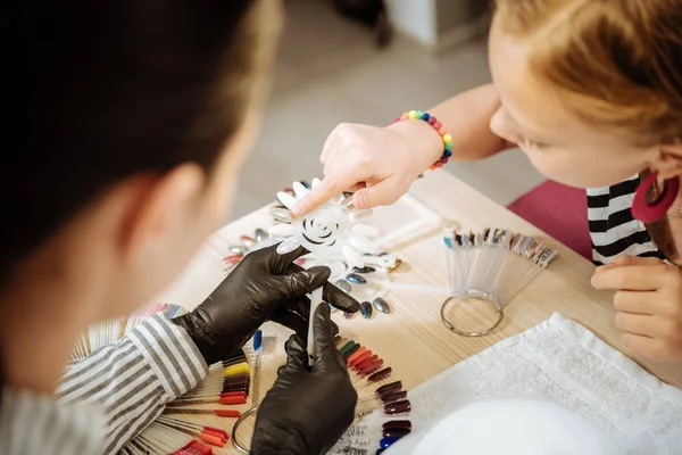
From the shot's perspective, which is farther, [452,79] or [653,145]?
[452,79]

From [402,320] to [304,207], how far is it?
0.18 m

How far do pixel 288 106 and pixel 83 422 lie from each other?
2.05 m

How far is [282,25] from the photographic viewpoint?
1.67ft

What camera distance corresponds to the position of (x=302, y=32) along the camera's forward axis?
9.21 feet

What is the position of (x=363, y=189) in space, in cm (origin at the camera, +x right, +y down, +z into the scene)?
(3, -5, 92)

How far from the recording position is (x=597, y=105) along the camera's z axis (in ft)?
1.95

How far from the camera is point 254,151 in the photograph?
7.34ft

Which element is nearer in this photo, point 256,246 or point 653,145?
point 653,145

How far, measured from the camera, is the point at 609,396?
0.74 m

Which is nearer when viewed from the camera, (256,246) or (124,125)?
(124,125)

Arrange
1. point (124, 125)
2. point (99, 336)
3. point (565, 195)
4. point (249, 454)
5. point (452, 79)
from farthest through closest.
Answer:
1. point (452, 79)
2. point (565, 195)
3. point (99, 336)
4. point (249, 454)
5. point (124, 125)

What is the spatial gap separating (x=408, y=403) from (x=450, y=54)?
201cm

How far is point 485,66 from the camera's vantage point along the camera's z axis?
2455 mm

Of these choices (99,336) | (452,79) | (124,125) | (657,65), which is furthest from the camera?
(452,79)

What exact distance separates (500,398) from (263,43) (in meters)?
0.41

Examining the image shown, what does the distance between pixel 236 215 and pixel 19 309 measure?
64.0 inches

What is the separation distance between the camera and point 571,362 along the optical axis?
2.57 ft

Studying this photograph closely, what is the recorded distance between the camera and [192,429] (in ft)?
2.47

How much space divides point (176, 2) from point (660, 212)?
597 millimetres

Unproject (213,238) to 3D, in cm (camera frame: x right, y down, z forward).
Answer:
(-18, 2, 100)

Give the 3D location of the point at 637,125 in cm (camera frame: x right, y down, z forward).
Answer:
(25, -9, 61)

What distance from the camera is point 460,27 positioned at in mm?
2592
